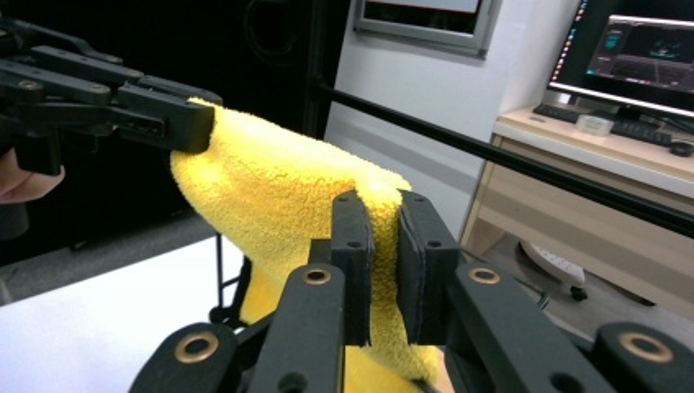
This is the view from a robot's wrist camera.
How far off is pixel x=676, y=45 from the yellow towel at x=287, y=179 in cm?
They're about 165 centimeters apart.
Depth reading at pixel x=293, y=79 in cm?
Roughly 162 centimeters.
Give me the range from the camera to the yellow towel at x=287, y=179. (Unit: cm)
Maybe 14 centimeters.
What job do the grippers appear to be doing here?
They seem to be holding up and handling a soft cloth between them, perhaps to spread or fold it.
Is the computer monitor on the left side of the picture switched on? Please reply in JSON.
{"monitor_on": true, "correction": "The monitor is at the upper right of the picture, not on the left."}
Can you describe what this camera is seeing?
Two black grippers are holding a fuzzy yellow cloth, one in the foreground and another at the upper left, where part of a person's hand also shows. A white surface lies at the lower left, and a black bar crosses the view behind the cloth. In the background on the right is a wooden desk with a lit monitor and a keyboard.
Next: pixel x=393, y=339 or pixel x=531, y=200, which is closer to the camera?
Pixel x=393, y=339 is in front.
